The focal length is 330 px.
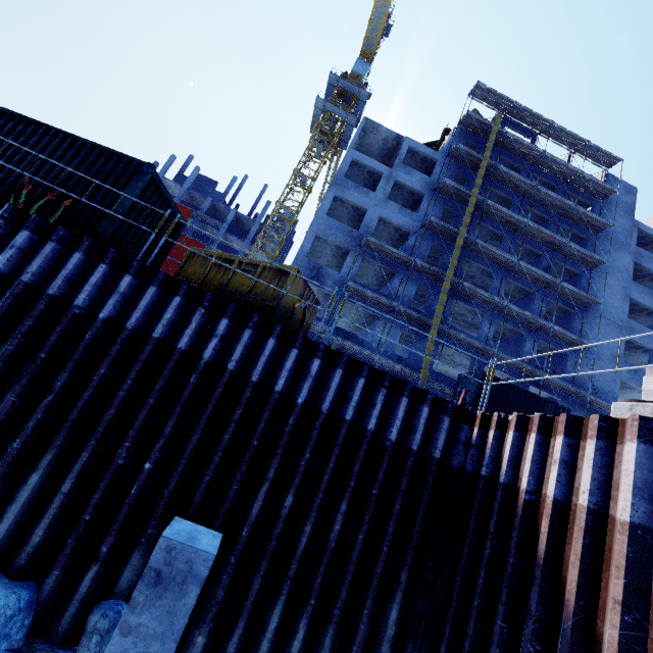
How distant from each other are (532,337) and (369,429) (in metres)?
25.7

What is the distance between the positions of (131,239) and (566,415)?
32.6 feet

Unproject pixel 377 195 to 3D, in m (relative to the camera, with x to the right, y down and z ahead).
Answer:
(4.17, -10.84, 26.98)

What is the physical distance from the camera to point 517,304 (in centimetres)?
3025

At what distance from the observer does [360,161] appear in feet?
90.3

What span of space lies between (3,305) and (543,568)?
9.40 meters

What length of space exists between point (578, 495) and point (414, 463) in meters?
2.73

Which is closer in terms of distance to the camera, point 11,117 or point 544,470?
point 544,470

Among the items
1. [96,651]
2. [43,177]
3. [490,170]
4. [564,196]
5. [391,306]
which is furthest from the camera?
[564,196]

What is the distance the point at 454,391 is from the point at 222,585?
18806mm

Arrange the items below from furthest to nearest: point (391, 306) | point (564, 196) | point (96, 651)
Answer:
1. point (564, 196)
2. point (391, 306)
3. point (96, 651)

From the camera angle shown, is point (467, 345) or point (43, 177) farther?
point (467, 345)

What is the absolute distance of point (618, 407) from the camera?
478cm

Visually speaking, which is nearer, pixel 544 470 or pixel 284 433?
pixel 544 470

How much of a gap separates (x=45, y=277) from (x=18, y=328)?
1.03 metres

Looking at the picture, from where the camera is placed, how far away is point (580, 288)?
28.9 meters

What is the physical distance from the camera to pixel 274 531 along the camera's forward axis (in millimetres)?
5746

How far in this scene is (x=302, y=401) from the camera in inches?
251

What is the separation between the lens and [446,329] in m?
23.5

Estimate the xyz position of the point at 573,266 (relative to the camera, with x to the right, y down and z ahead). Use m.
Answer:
(22.20, -5.36, 29.30)

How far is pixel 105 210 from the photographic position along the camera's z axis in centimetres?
682

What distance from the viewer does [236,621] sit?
535 cm

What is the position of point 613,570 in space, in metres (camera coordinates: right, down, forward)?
(3.19, 2.71, 3.62)
